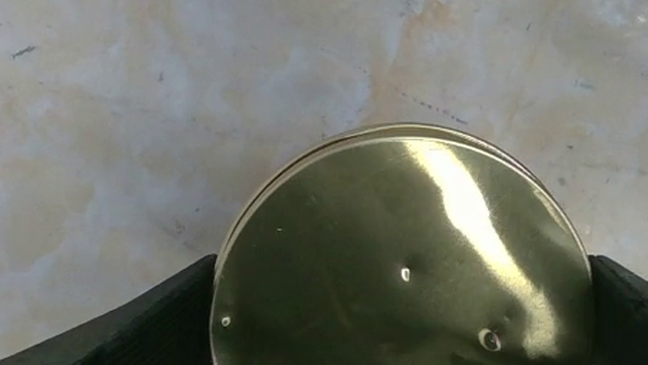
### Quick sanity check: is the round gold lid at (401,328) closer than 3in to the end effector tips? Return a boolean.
True

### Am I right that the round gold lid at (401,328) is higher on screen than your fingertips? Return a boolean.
False

